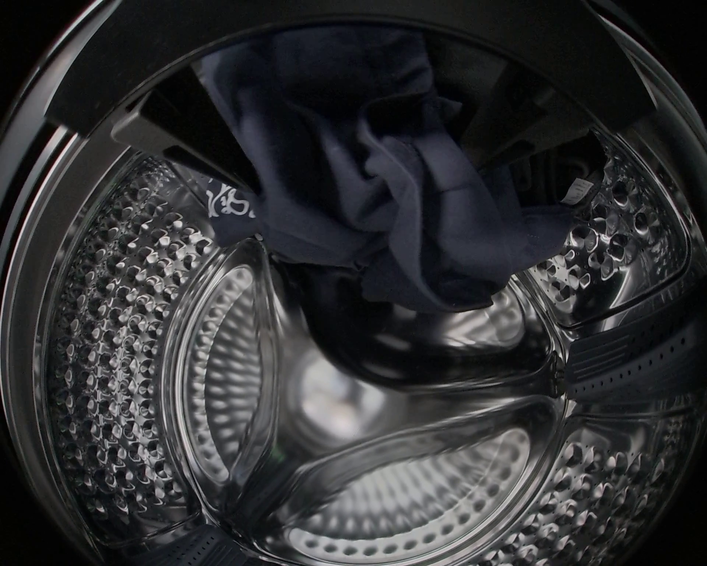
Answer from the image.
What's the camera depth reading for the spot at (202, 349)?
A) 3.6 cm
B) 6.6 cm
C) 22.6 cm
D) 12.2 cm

C) 22.6 cm

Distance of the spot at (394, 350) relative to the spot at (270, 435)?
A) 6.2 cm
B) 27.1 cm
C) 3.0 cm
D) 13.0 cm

D) 13.0 cm

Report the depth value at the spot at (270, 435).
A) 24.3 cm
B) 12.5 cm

B) 12.5 cm

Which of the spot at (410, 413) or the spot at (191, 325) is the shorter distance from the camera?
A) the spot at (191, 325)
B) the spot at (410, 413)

B) the spot at (410, 413)

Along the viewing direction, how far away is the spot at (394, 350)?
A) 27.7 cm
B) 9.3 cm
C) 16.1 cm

C) 16.1 cm

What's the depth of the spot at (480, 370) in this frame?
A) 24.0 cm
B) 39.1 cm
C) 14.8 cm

C) 14.8 cm

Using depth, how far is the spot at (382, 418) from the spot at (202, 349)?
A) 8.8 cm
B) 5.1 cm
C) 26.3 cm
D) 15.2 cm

C) 26.3 cm

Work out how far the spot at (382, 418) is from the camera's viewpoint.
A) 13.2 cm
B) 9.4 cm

A) 13.2 cm

